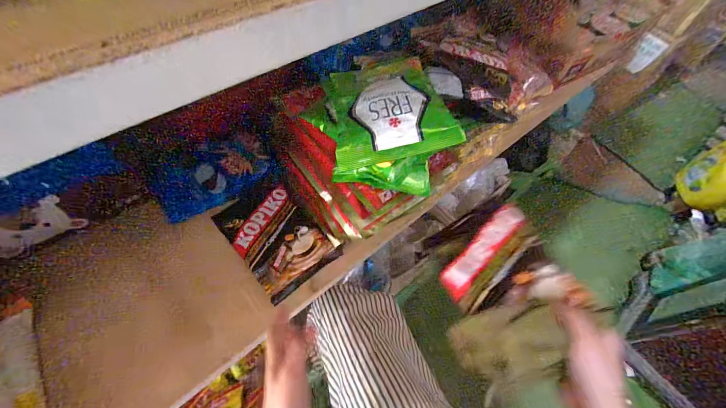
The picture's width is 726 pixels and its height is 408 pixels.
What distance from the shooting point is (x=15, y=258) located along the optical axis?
0.399 m

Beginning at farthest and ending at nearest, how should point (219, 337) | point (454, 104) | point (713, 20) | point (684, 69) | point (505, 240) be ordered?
point (684, 69), point (713, 20), point (219, 337), point (454, 104), point (505, 240)

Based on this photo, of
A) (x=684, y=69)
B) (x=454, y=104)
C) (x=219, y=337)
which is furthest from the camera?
(x=684, y=69)

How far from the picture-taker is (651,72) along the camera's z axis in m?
1.367

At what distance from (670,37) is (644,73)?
0.199 m

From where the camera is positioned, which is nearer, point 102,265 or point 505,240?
point 505,240

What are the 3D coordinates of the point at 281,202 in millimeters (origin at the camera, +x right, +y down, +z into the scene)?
(-148, -3, 557)

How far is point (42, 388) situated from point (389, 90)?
586 mm

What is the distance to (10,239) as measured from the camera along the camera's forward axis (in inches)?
15.58

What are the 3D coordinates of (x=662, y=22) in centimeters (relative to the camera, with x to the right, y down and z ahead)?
(114.6, -69.4, 117.6)

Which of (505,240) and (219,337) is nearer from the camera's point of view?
(505,240)

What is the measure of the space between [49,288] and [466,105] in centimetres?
65.4

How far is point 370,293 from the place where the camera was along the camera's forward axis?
0.597 metres

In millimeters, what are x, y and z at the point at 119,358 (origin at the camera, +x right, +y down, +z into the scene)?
(-384, 244, 487)

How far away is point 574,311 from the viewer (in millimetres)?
310

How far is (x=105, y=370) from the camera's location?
46.8 cm

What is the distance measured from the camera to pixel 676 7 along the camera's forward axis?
3.669 feet

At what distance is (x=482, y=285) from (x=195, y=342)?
529 mm

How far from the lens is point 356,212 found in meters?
0.454

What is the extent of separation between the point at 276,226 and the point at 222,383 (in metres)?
0.400

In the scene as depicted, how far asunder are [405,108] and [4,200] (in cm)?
50.7

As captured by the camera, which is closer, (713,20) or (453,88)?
(453,88)

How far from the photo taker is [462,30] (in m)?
0.533
